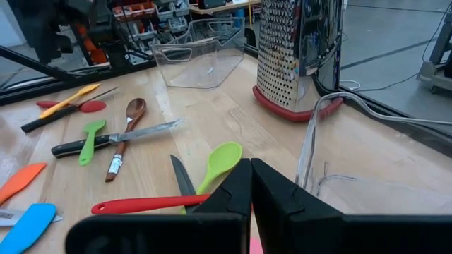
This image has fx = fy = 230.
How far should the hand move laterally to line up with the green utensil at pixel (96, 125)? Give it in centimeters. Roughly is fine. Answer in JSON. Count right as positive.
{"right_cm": -26}
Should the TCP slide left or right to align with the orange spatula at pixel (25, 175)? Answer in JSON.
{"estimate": "left"}
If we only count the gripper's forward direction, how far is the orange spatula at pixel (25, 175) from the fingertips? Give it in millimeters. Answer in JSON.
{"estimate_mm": 206}
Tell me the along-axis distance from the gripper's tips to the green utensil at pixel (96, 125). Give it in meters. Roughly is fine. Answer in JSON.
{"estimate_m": 0.32}
